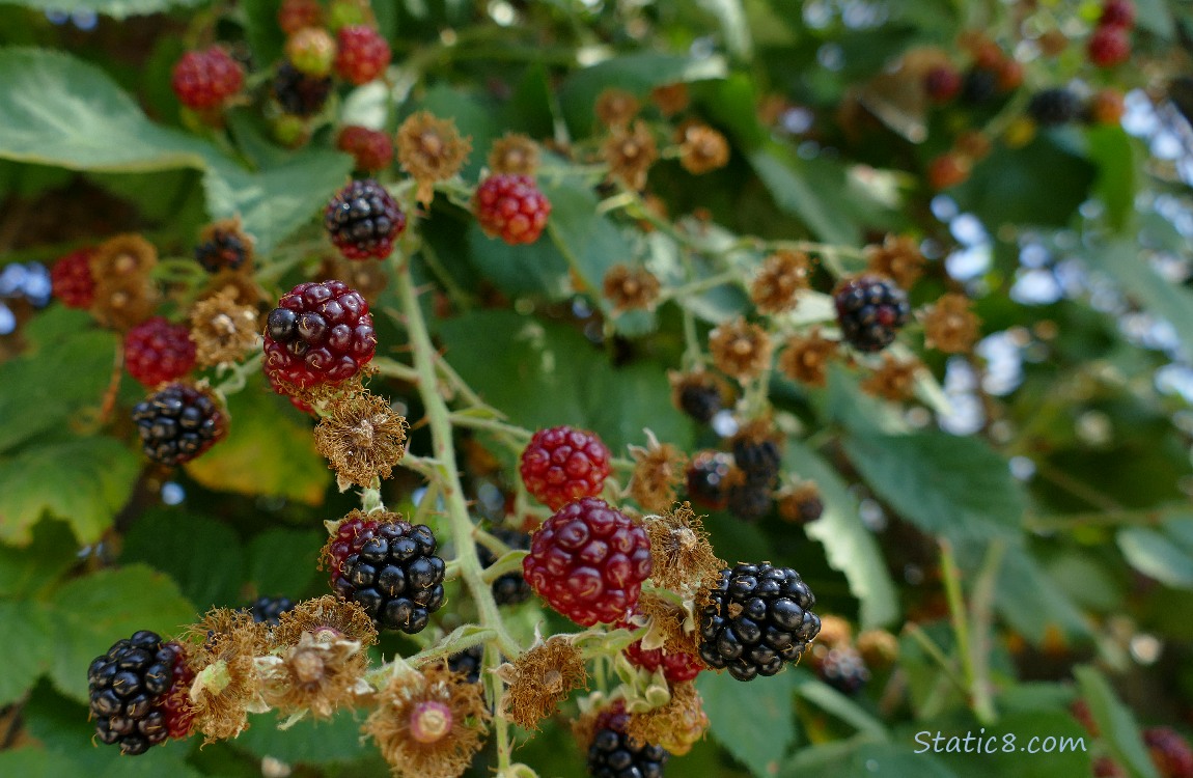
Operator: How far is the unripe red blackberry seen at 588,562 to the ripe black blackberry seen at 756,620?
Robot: They're about 2.7 cm apart.
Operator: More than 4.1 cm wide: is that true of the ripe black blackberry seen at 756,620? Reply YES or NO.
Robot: NO
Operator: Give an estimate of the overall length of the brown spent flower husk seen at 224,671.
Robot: That's around 1.8 cm.
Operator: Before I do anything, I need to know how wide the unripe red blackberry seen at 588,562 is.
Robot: Something like 1.7 cm.
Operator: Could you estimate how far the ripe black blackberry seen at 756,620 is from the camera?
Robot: That's 15.5 cm.
